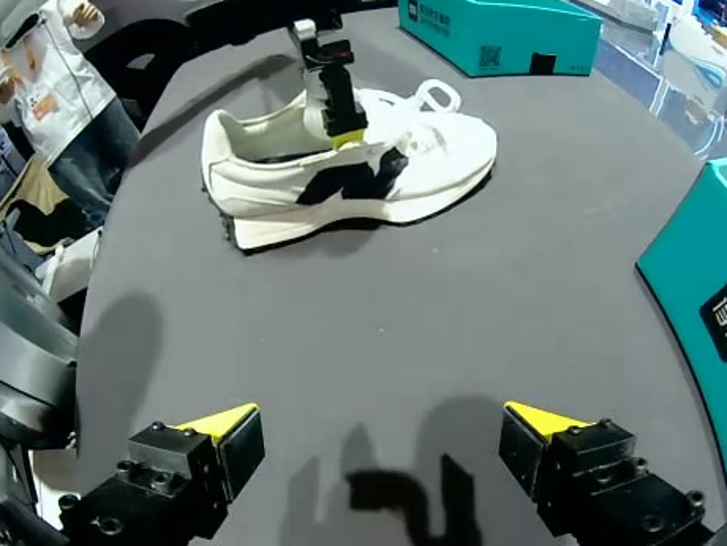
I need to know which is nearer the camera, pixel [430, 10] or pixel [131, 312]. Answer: Pretty sure it's pixel [131, 312].
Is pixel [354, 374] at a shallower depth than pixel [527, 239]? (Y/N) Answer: Y
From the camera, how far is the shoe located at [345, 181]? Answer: The shoe located at [345, 181] sits about 28 cm away.
